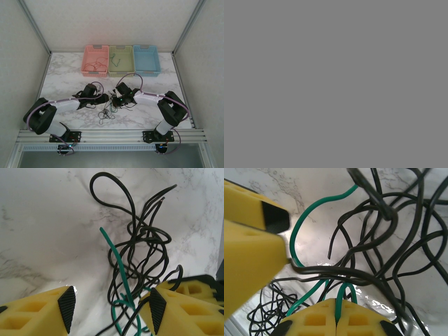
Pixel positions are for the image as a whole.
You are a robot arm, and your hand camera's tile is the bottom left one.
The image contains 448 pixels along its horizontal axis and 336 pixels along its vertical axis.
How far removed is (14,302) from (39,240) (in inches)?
1.61

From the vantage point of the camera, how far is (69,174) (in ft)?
0.330

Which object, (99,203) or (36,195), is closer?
(36,195)

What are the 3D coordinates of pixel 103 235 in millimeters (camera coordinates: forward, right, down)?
(126, -7, -15)

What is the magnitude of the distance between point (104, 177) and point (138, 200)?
0.168ft

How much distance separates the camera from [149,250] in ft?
0.602

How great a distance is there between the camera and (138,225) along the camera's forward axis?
14.4 centimetres

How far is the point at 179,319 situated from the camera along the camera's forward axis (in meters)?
0.058

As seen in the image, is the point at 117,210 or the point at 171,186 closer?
the point at 117,210

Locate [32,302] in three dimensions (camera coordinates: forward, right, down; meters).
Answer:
(0.071, -0.041, 0.027)

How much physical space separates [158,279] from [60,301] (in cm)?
16.6

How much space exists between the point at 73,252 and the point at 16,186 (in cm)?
5.6

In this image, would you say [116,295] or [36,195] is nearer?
[36,195]

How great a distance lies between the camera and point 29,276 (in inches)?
3.60

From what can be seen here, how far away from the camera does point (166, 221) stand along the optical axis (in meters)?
0.208

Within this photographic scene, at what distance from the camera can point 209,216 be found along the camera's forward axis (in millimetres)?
366

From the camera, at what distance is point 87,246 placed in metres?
0.119

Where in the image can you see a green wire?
(117,255)
